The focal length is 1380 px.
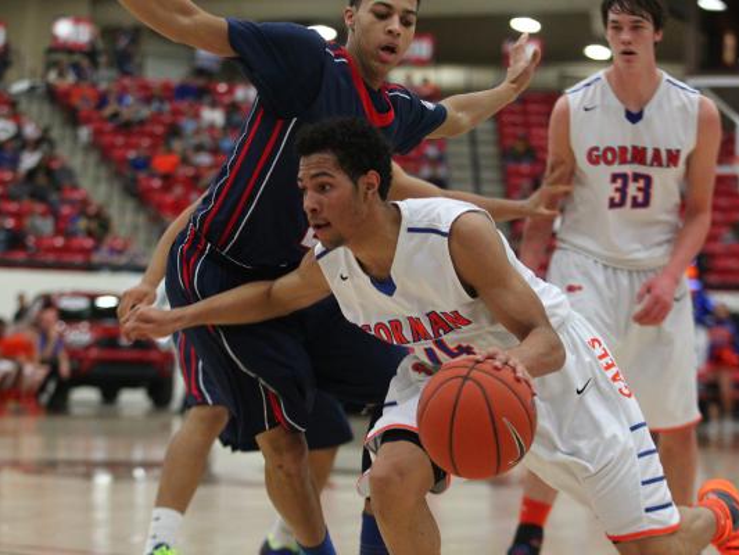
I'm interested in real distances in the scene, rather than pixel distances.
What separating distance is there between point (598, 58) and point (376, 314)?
26700 millimetres

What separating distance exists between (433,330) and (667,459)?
2004 millimetres

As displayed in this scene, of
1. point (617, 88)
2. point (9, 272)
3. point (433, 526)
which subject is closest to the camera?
point (433, 526)

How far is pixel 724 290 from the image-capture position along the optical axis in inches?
811

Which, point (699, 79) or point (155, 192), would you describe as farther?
point (155, 192)

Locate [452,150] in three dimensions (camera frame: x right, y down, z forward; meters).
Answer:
(1.77, -2.70, 29.25)

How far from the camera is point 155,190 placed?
25451 mm

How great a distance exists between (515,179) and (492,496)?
736 inches

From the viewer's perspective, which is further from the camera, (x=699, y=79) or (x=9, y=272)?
(x=9, y=272)

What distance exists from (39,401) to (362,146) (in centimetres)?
1565

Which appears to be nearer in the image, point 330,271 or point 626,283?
point 330,271

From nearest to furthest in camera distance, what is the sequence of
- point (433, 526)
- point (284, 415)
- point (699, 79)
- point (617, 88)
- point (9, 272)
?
1. point (433, 526)
2. point (284, 415)
3. point (617, 88)
4. point (699, 79)
5. point (9, 272)

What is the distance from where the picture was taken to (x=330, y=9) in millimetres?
30796

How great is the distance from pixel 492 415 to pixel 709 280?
1791 centimetres

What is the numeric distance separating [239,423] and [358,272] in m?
1.06

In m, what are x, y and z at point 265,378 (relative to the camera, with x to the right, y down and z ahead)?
(-0.35, 0.34, 4.61)

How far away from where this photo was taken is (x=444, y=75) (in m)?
32.6

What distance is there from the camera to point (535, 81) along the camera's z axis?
32.1m

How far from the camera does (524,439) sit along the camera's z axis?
11.7 feet

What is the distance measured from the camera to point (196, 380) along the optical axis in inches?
202

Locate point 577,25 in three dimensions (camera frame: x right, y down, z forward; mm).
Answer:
(4639, -5613, 30690)

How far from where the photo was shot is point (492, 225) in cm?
391

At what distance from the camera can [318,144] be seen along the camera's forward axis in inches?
152
